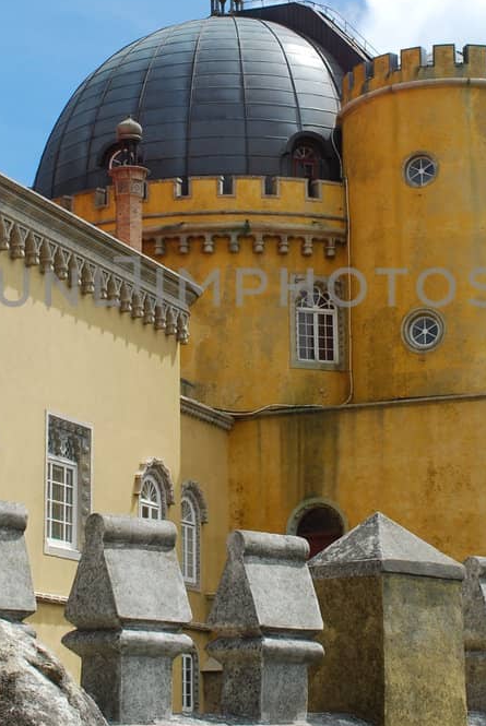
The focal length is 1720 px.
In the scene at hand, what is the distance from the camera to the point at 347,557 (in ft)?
27.5

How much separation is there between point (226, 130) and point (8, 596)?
29.1 metres

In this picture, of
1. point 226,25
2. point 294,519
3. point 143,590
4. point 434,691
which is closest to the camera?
point 143,590

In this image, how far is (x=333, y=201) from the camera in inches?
1299

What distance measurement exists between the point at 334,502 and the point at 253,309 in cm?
430

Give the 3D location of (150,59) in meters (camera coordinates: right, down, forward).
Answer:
(-1.99, -6.51, 36.58)

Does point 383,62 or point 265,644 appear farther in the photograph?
point 383,62

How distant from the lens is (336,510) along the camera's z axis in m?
30.5

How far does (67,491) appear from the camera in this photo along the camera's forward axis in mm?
23908

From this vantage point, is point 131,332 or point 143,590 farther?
point 131,332

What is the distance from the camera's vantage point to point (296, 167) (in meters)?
34.4

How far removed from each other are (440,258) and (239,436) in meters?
4.88

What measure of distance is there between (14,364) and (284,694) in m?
15.1

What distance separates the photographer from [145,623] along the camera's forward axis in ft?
23.5

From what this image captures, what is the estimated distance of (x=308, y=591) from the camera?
8067 mm

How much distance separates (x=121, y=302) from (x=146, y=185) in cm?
807

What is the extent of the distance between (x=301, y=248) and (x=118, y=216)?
5296 mm

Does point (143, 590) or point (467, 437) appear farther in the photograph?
point (467, 437)

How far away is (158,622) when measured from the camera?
720cm

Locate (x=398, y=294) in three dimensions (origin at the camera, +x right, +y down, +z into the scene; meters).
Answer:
(2.83, -1.26, 31.35)

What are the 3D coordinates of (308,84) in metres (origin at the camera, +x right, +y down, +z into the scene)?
(1.37, -5.83, 35.73)

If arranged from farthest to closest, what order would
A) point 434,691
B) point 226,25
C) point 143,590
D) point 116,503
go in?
1. point 226,25
2. point 116,503
3. point 434,691
4. point 143,590

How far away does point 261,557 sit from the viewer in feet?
26.0
